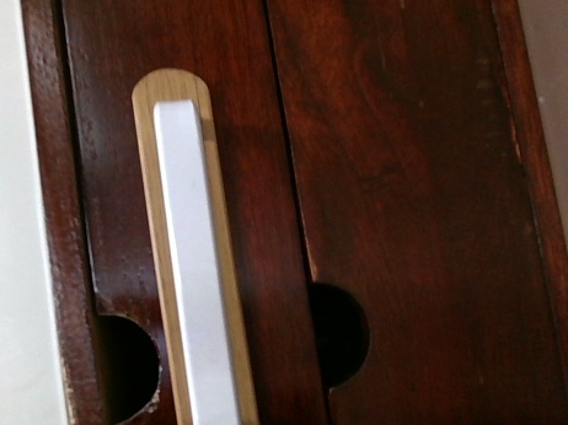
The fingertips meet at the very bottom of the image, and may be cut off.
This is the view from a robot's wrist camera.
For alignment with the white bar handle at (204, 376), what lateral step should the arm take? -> Left 0.5 cm.
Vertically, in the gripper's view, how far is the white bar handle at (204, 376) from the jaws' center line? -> Up 2.3 cm.
